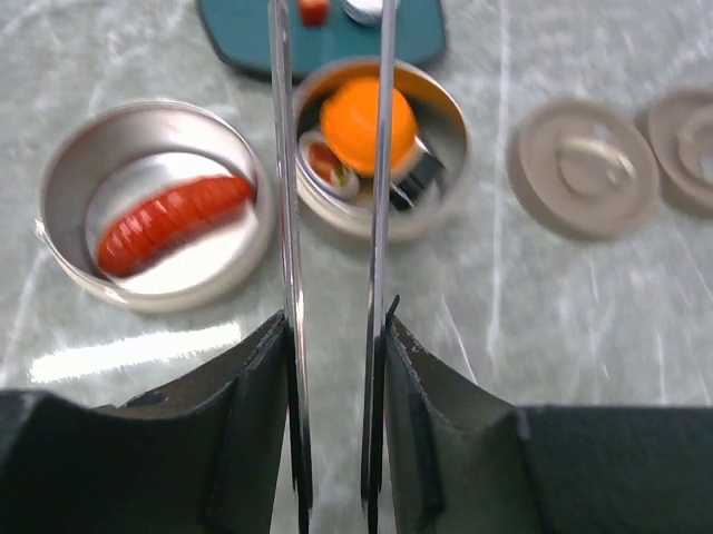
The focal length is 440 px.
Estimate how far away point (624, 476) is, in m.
0.031
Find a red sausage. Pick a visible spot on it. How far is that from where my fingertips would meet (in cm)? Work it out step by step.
Where the fingertips would meet: pixel (337, 321), depth ≈ 14.9 cm
Red sausage: pixel (184, 208), depth ≈ 24.5 cm
Ahead = object depth - fingertip depth = 24.5 - 14.9 = 9.6 cm
Right of the fingertips ≈ -9.0 cm
Down from the fingertips ≈ -5.2 cm
Total distance = sqrt(ahead^2 + right^2 + down^2) = sqrt(9.6^2 + (-9.0)^2 + (-5.2)^2) = 14.1 cm
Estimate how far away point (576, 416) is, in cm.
3.4
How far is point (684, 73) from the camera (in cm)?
39.4
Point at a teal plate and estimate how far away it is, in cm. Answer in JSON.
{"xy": [236, 27], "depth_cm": 30.4}
